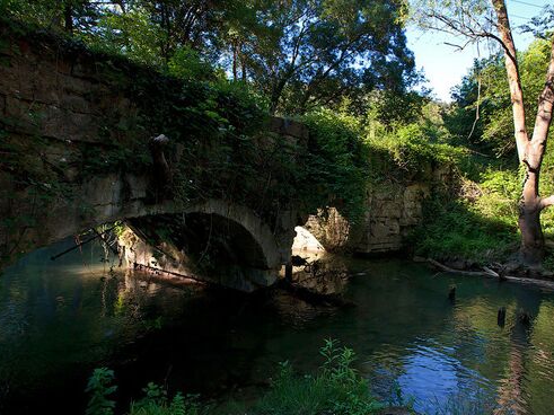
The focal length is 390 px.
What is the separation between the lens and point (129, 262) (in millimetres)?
9967

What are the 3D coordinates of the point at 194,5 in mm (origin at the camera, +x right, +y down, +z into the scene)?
(-2213, -5507, 10714)

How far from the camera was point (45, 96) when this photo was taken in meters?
3.37

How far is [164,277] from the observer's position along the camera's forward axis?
9.17 meters

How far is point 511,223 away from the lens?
12.3m

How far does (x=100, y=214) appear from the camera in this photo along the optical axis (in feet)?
12.8

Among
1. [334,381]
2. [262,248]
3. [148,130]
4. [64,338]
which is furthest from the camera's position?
[262,248]

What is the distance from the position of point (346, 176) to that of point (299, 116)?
1553 millimetres

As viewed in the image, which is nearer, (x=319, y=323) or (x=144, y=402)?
(x=144, y=402)

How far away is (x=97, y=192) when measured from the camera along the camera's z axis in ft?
12.5

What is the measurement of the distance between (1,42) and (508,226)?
536 inches

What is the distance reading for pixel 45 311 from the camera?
22.5 ft

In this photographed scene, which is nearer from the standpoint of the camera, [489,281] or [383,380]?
[383,380]

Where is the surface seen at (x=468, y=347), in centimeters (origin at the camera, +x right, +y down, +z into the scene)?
(289, 212, 564)

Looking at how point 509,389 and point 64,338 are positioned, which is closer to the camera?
point 509,389

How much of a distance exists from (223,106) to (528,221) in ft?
29.5

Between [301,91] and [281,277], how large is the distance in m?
11.2

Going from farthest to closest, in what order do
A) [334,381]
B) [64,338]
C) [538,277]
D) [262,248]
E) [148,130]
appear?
[538,277], [262,248], [64,338], [148,130], [334,381]

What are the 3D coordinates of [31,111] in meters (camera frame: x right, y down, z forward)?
(-1.95, -0.77, 3.23)

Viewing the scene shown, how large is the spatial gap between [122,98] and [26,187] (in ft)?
4.31

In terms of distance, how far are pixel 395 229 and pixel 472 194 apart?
3694mm

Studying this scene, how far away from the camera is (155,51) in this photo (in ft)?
24.3

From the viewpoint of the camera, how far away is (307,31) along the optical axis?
1620cm
